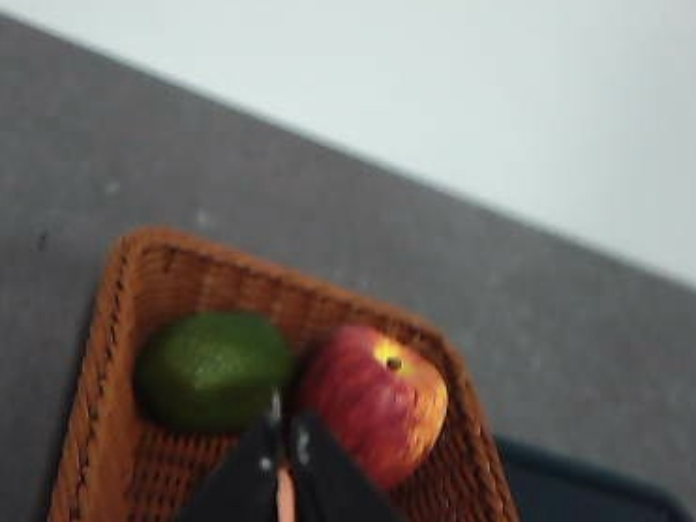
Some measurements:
**Question:** distance from the green fruit at (211,368) to the surface at (113,44)?
**Answer:** 42.4 centimetres

**Question:** Which is farther away in this picture, the surface at (152,483) or the surface at (226,153)?
**Answer:** The surface at (226,153)

**Question:** Camera distance of the surface at (668,521)?
**Answer:** 55.0 centimetres

**Question:** What's the 3D distance the surface at (642,363) to the surface at (227,36)?
**Answer:** 43.5 centimetres

**Question:** How far away from the viewer does the green fruit at (211,368) sit?
**Answer:** 37.1 centimetres

